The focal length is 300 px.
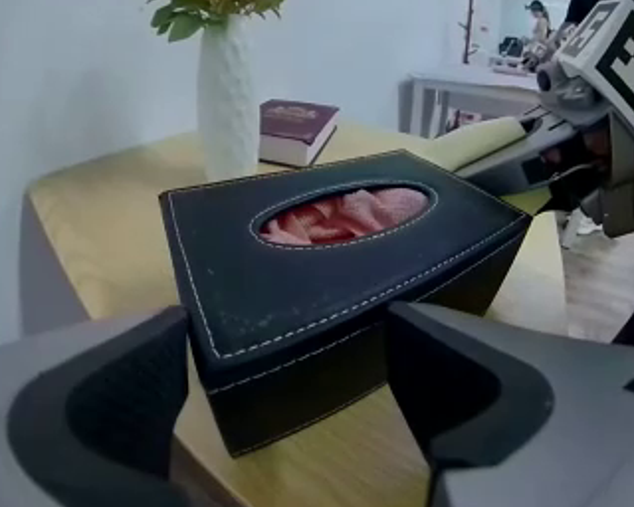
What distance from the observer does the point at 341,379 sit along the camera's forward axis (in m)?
0.131

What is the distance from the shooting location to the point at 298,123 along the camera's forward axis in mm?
441

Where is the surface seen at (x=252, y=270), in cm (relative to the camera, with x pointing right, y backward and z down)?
(-2.3, -10.9, 0.7)

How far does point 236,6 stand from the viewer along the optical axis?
21.6 cm

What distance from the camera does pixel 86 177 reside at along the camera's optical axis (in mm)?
338

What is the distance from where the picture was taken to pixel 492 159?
20.2 cm

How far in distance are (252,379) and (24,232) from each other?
484 millimetres

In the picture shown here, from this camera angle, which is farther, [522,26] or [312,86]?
[522,26]

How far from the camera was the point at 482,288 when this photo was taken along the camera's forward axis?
141 mm

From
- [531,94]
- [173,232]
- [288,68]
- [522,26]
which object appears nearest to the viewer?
[173,232]

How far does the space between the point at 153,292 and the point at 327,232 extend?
0.569 ft

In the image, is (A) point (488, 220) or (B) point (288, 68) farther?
(B) point (288, 68)

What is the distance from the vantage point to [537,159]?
17.5cm

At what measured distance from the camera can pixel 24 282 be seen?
366 millimetres

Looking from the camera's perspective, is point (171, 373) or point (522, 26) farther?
point (522, 26)

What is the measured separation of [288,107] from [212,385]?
1.752 ft

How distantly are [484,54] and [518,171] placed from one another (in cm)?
342.8

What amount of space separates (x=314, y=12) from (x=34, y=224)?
79.8 cm

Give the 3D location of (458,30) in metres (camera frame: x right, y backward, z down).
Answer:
(1.226, -1.882, -1.721)

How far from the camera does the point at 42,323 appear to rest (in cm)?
41.7

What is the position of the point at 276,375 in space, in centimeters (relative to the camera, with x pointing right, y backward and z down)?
(-1.2, -9.7, 3.9)

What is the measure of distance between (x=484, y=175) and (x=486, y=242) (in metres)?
0.111

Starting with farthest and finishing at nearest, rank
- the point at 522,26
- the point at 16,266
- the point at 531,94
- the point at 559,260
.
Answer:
the point at 522,26 → the point at 531,94 → the point at 16,266 → the point at 559,260
